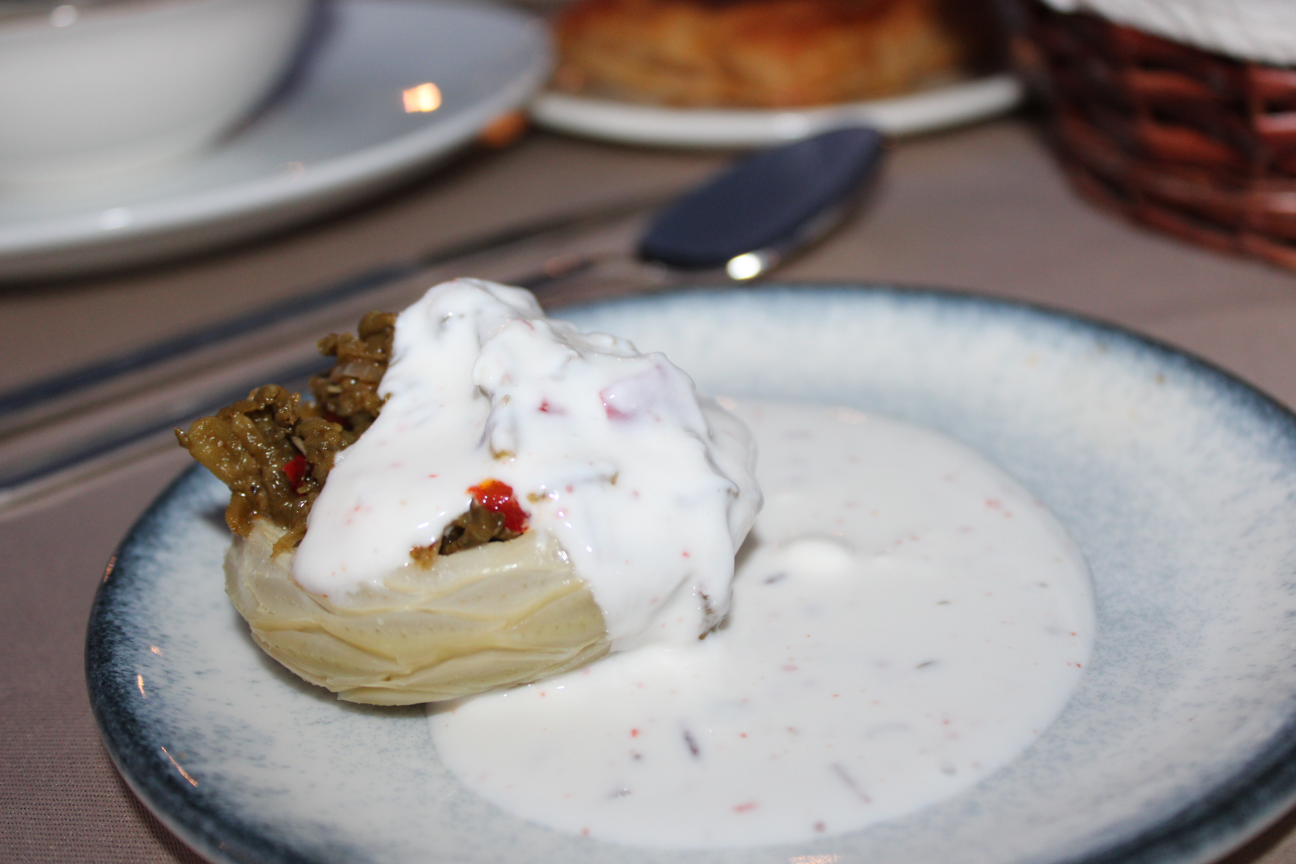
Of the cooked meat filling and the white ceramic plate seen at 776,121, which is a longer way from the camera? white ceramic plate
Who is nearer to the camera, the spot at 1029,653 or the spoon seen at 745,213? spot at 1029,653
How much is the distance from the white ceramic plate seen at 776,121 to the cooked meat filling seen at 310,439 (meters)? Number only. 0.235
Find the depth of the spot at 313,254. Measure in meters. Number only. 0.439
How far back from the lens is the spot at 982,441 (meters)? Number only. 0.312
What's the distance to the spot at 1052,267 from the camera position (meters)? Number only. 0.395
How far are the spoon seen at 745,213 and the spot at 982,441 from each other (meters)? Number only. 0.119
